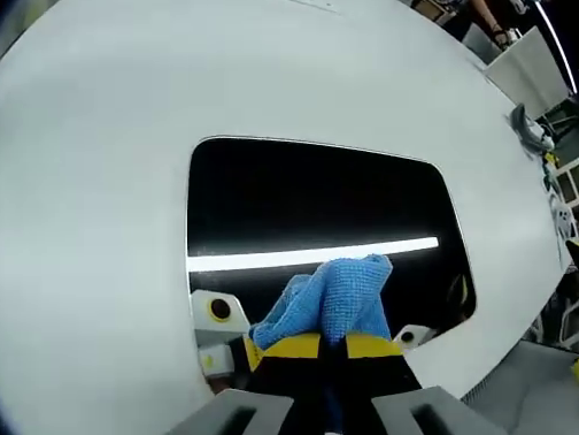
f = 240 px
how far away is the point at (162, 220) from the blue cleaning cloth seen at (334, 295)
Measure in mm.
I'd say 107 mm.

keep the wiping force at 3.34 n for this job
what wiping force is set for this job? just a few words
3.34 n

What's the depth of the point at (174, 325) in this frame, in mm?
115 mm from the camera.

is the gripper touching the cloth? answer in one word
yes

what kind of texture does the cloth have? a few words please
a fine waffle-like weave

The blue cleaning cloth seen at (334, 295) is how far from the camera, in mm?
It's about 112 mm away.

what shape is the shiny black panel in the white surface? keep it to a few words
a rectangle with rounded corners

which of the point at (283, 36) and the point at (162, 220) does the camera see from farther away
The point at (283, 36) is farther.

